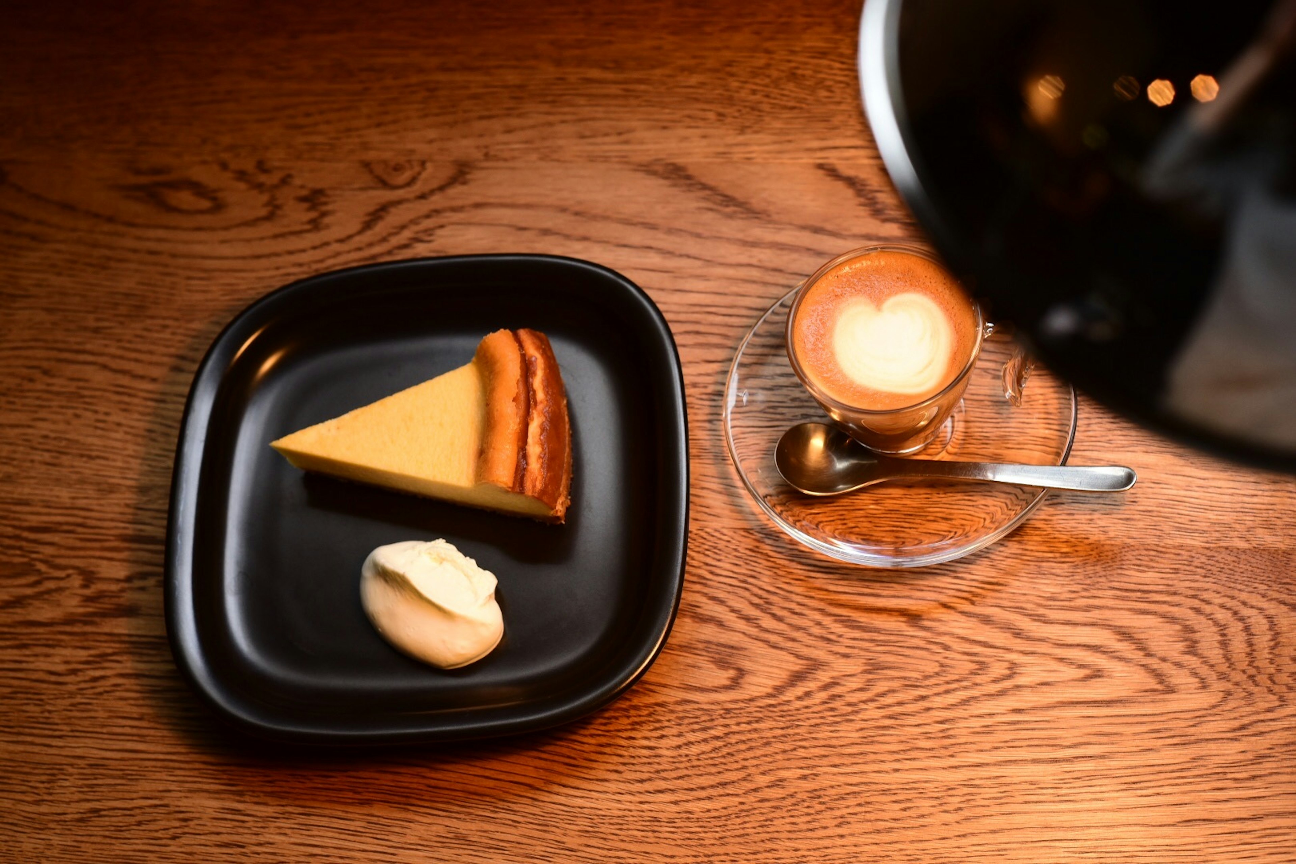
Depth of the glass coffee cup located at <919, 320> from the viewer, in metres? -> 0.41 metres
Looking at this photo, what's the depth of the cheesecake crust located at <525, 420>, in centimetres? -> 43 centimetres
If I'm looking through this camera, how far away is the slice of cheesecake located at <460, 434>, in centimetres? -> 45 centimetres
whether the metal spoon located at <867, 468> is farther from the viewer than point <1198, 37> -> yes
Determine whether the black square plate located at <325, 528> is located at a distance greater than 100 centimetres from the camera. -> no
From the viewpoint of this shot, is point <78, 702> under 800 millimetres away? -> yes
